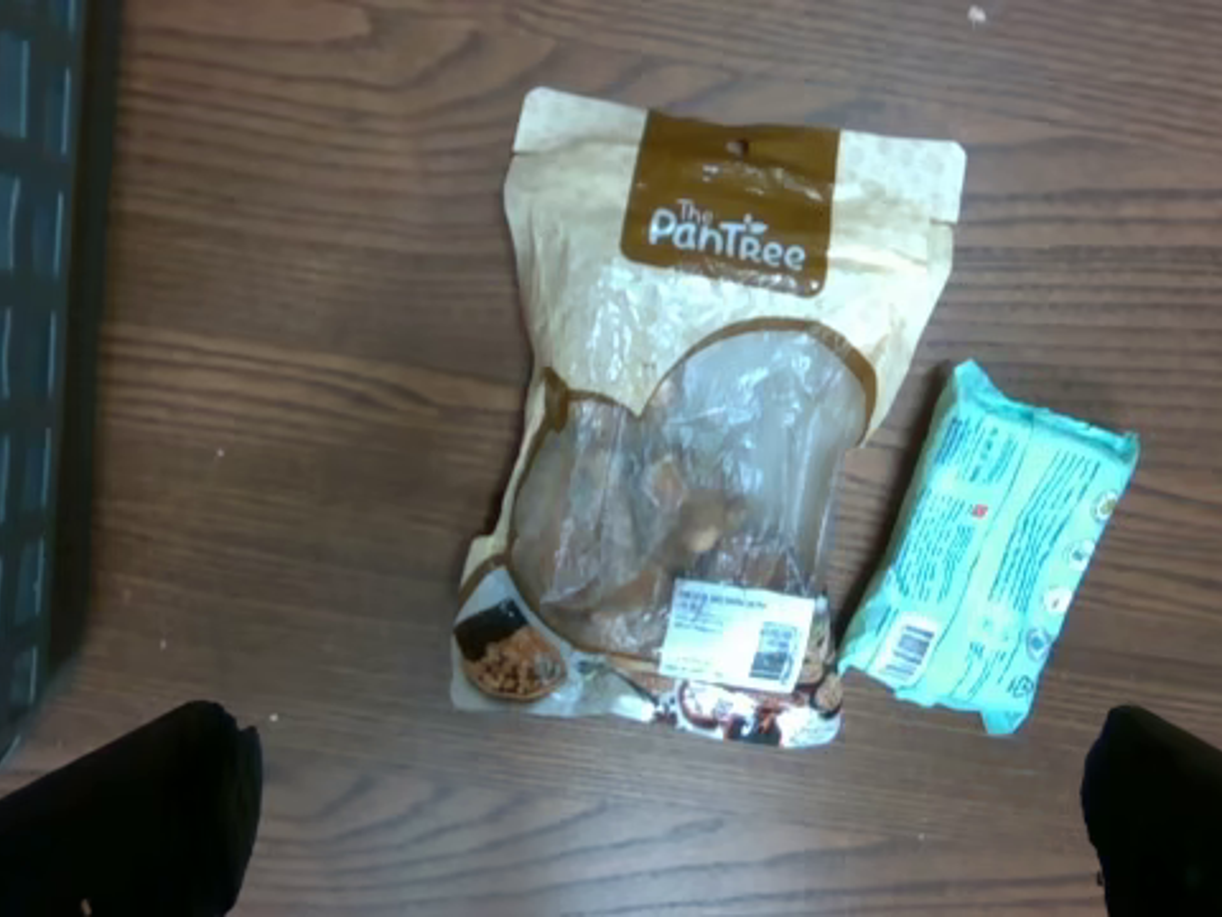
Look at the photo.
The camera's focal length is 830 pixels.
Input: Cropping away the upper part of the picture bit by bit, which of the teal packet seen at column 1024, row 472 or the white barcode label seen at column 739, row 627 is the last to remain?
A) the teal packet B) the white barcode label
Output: B)
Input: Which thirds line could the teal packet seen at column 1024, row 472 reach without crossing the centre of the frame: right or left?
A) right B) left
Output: A)
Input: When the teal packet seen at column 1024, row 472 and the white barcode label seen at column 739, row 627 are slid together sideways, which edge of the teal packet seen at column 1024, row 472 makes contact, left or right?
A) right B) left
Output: B)
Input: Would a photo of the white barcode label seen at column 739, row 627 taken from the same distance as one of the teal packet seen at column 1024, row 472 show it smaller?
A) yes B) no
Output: A)
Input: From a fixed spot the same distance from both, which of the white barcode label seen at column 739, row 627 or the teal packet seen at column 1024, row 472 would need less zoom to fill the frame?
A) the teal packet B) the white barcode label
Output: A)
